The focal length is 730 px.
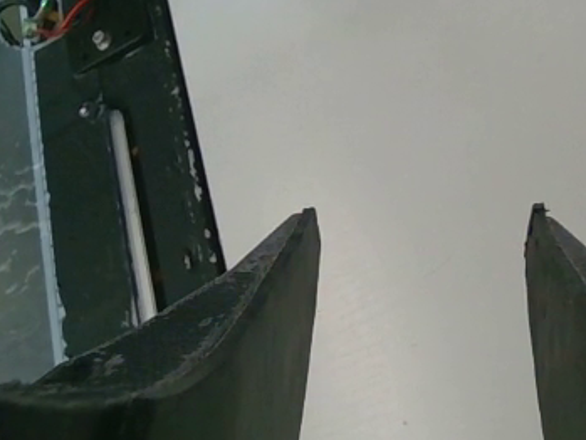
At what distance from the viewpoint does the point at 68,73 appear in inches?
23.11

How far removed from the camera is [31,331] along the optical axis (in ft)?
1.751

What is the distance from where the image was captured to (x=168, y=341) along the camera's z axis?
0.090 meters

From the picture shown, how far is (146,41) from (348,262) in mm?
244

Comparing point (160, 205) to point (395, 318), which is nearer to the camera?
point (395, 318)

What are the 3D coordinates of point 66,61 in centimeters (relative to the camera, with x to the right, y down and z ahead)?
(-17.1, -12.4, 59.0)

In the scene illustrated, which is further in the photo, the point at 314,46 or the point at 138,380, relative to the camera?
the point at 314,46

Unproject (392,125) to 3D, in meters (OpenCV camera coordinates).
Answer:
(0.061, -0.058, 0.440)

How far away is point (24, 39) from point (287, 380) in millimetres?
574

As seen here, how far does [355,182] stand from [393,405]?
5.19 inches

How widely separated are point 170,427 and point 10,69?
1.997 feet

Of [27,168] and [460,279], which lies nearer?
[460,279]

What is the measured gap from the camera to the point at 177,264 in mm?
492

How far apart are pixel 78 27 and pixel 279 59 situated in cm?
18.6

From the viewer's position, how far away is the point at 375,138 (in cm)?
44.3

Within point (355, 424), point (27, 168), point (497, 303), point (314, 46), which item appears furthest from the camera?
point (27, 168)

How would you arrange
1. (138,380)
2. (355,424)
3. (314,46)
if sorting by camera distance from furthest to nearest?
(314,46), (355,424), (138,380)

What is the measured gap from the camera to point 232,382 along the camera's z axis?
8.7 cm

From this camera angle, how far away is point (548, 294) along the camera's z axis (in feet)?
0.385

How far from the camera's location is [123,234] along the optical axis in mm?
517

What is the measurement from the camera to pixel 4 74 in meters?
0.623

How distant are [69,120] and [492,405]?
0.374 m

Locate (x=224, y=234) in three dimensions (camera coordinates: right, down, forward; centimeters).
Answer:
(-4.1, 0.8, 48.1)
